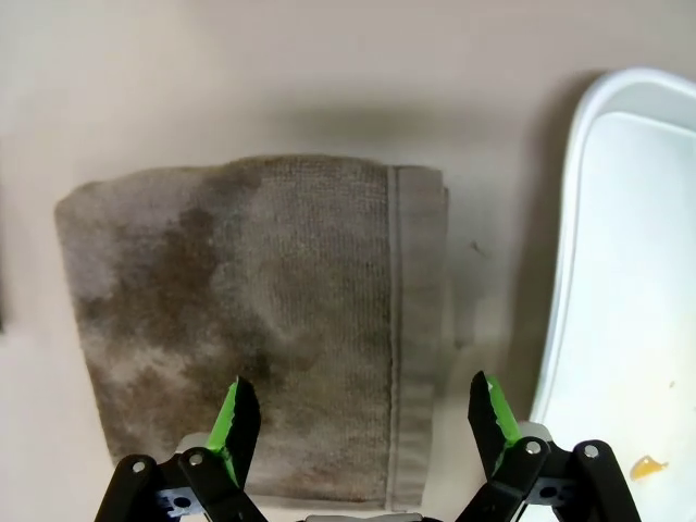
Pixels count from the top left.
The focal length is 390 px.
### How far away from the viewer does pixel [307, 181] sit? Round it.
14 cm

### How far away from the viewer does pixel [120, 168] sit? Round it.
15 cm

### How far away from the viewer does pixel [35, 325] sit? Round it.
17 cm

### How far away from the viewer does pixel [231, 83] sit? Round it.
14 cm

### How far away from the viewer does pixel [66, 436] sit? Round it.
19 cm

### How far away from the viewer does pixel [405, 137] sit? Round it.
15 cm

